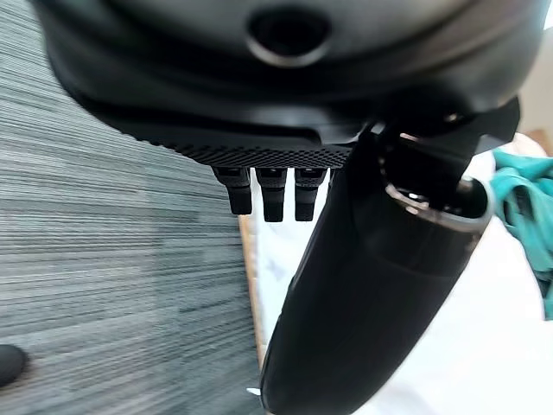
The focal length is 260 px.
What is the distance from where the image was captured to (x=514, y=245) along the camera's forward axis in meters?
0.309

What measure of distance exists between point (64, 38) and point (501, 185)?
1.191 ft

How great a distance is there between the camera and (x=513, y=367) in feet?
0.771

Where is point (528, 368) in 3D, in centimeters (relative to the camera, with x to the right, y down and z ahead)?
(22.6, 14.3, 24.4)

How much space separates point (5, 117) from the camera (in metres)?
0.516

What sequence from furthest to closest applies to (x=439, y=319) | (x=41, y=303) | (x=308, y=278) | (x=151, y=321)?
(x=151, y=321), (x=41, y=303), (x=439, y=319), (x=308, y=278)

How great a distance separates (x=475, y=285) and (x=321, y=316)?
24.4 centimetres

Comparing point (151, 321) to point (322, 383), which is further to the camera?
point (151, 321)

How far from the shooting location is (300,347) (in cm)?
7.2

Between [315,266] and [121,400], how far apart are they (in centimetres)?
68.4

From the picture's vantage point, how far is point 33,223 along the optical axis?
507 mm

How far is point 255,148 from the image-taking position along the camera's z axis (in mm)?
69

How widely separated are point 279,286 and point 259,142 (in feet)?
0.959

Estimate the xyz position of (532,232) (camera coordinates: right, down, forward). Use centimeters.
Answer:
(28.4, 1.7, 30.5)

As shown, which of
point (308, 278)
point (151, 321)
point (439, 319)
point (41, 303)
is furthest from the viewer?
point (151, 321)

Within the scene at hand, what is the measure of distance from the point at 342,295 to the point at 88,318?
2.145 feet

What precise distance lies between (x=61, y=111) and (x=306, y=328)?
0.780 metres

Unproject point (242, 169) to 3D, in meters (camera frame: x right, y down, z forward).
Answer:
(-0.022, -0.022, 0.122)

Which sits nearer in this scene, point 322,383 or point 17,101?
point 322,383

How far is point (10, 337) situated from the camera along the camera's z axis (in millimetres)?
445

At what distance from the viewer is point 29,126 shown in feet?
1.779

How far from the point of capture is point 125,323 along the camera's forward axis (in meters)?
0.568

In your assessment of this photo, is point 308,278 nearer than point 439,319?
Yes
